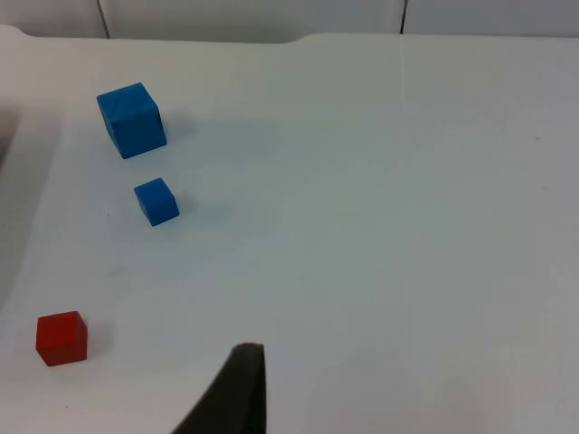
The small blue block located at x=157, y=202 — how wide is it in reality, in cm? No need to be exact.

I'd estimate 3 cm.

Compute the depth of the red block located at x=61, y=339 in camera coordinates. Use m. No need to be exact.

The depth is 0.41 m.

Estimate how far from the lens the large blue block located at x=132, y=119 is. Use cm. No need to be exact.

The camera is 55 cm from the large blue block located at x=132, y=119.

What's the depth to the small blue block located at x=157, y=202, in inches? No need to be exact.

The camera is 20 in from the small blue block located at x=157, y=202.

